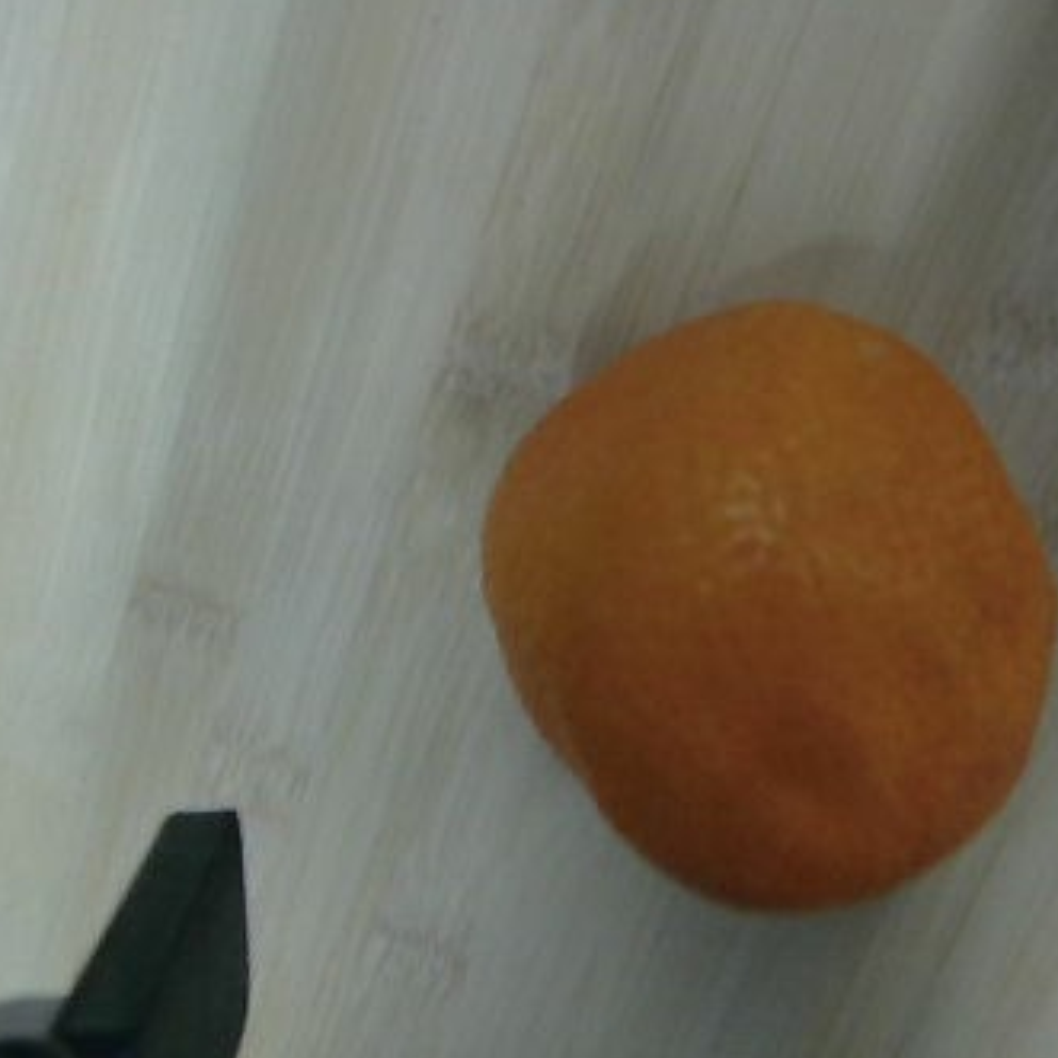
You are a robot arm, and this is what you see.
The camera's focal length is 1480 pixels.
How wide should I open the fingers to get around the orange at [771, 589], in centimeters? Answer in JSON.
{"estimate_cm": 6.3}
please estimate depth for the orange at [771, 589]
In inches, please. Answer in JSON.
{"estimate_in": 6.3}
